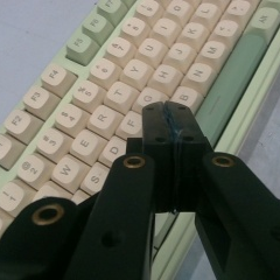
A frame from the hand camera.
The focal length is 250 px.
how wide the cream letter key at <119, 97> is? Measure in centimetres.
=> 1.6 cm
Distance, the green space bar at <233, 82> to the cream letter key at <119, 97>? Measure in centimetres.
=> 6.9 cm
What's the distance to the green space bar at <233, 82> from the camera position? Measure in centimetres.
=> 14.9 cm
